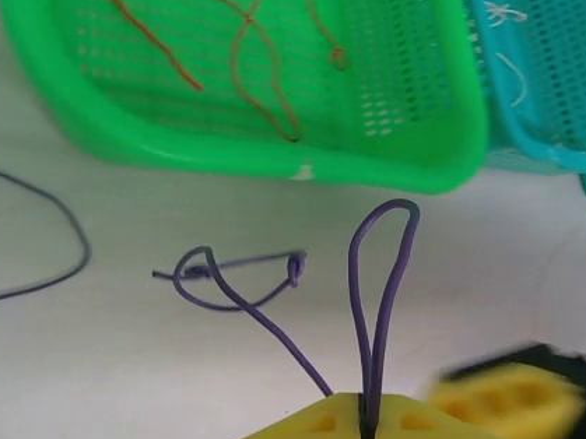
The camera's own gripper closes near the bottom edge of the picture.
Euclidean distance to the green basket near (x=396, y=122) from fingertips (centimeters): 30.4
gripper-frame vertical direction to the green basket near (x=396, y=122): down
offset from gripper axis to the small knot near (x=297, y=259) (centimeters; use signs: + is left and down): (4.3, 9.9)
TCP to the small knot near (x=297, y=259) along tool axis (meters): 0.229
